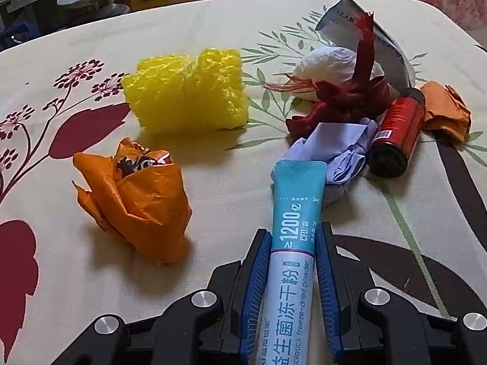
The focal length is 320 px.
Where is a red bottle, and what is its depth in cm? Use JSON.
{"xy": [398, 133], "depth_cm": 16.3}
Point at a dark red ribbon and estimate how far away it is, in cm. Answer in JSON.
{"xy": [350, 93], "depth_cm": 17.6}
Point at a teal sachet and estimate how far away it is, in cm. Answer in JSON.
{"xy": [291, 251], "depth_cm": 11.5}
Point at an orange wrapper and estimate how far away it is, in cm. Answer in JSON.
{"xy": [135, 204], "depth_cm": 11.8}
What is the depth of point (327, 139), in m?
0.163
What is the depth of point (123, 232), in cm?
12.1
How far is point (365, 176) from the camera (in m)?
0.173
